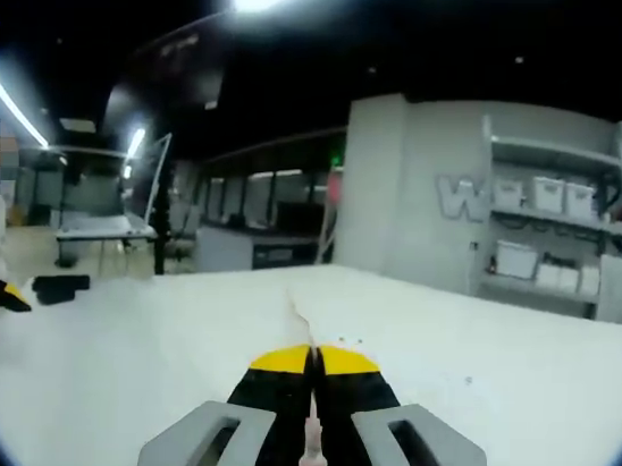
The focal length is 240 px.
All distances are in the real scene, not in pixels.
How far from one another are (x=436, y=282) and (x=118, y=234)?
255.3 centimetres

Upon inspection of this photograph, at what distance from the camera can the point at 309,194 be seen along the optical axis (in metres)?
3.553

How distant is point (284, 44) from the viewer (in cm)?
209.6

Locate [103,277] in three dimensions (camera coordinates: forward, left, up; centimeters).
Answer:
(45.5, 54.9, -11.8)

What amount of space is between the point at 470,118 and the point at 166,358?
2.969m

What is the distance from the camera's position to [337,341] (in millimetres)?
396

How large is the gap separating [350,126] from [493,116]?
182.6 centimetres

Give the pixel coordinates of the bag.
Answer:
(312,452)

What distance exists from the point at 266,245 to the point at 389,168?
1.603m

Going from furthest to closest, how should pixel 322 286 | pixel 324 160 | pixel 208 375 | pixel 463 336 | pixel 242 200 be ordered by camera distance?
pixel 242 200
pixel 324 160
pixel 322 286
pixel 463 336
pixel 208 375

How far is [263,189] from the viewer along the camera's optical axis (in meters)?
4.057

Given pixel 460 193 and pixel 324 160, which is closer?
pixel 460 193

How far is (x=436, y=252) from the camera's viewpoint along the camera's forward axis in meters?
2.228

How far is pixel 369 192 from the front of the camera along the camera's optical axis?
8.854 feet

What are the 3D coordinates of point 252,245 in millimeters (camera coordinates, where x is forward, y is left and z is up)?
(2207, 545, -117)

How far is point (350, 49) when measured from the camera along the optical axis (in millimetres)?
2080

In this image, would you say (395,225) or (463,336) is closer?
(463,336)

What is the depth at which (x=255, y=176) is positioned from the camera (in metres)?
4.182
